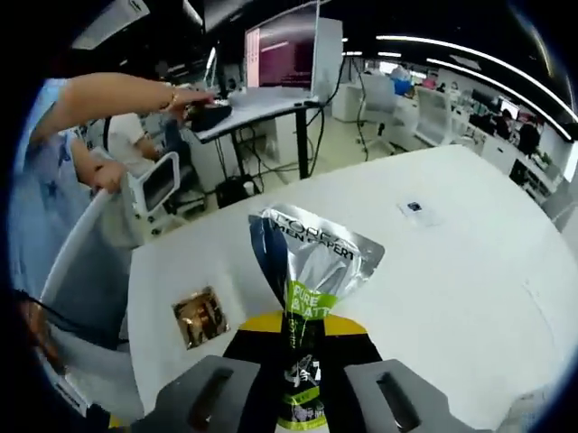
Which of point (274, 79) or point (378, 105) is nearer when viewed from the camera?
point (274, 79)

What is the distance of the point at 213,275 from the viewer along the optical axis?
0.214 metres

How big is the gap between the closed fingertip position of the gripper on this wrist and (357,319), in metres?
0.074

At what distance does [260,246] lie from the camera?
117mm

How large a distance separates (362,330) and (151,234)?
1.811 m

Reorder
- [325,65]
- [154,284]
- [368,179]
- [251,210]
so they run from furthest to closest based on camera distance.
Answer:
[325,65], [368,179], [251,210], [154,284]

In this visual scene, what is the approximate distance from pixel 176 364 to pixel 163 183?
1118 mm

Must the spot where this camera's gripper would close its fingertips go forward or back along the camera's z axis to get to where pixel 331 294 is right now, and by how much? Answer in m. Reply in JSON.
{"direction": "back", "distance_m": 0.030}

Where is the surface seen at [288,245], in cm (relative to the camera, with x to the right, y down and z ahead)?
(-0.8, 1.2, 11.2)

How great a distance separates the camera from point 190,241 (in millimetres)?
256

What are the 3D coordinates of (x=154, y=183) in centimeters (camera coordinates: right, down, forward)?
(-85.6, -25.0, 85.1)

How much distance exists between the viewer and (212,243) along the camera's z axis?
25.1cm

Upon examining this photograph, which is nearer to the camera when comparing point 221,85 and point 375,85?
point 221,85

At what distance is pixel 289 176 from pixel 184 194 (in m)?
0.949

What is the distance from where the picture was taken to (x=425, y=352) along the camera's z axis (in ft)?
0.434

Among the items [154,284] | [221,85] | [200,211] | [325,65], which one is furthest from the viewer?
[325,65]

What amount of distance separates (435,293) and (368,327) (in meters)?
0.098

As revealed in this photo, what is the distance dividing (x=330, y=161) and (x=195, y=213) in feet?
4.573

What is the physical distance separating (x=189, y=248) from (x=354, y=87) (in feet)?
9.654

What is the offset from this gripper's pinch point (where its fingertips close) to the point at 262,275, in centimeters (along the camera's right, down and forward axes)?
(-5.7, 0.2, 8.6)

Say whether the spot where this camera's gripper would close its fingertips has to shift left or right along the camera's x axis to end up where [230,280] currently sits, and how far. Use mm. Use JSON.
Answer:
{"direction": "left", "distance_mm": 96}

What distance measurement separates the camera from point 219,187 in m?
1.501

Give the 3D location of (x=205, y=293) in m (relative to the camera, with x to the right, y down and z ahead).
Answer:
(-0.114, 0.080, 0.196)

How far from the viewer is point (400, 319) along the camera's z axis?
164 mm

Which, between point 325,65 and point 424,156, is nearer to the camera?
point 424,156

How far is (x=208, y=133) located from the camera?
0.849 ft

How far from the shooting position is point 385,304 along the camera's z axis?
179 mm
